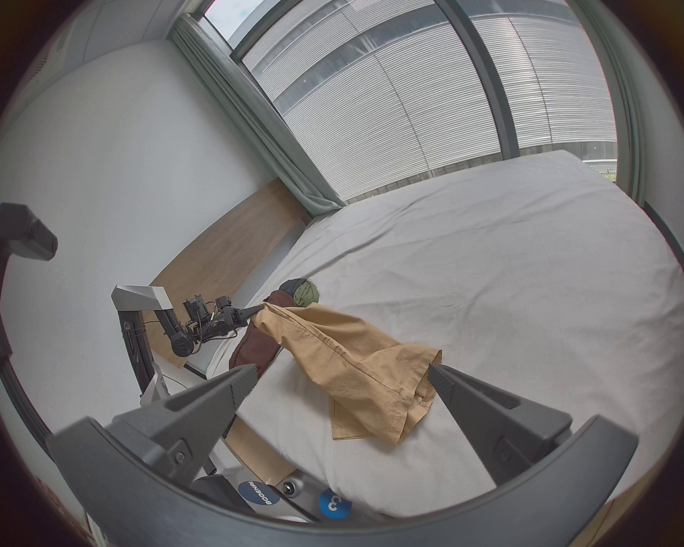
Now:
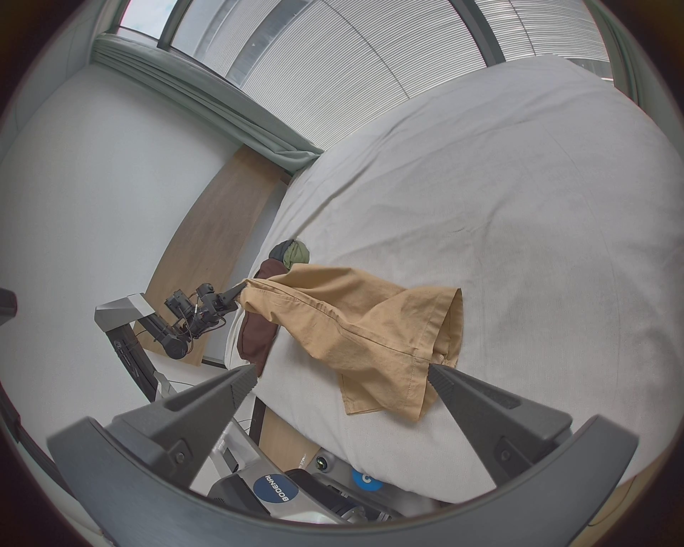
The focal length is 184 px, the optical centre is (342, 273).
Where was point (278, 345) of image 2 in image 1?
[274, 369]
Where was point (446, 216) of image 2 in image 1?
[440, 293]
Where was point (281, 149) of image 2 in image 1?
[309, 192]
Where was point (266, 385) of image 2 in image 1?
[252, 404]
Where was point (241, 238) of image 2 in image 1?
[253, 262]
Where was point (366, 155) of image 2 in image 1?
[384, 222]
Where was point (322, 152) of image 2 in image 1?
[344, 205]
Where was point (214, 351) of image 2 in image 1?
[198, 360]
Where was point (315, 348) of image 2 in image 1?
[316, 374]
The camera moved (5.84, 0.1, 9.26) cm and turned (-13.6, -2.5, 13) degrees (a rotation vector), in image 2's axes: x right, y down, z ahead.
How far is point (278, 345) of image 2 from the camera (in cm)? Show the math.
Match in image 1: (274, 369)
Lens distortion: too large to triangulate
Depth ≈ 54.1 cm
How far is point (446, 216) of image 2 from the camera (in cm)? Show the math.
Match in image 1: (440, 293)
Lens distortion: too large to triangulate
Depth ≈ 33.3 cm
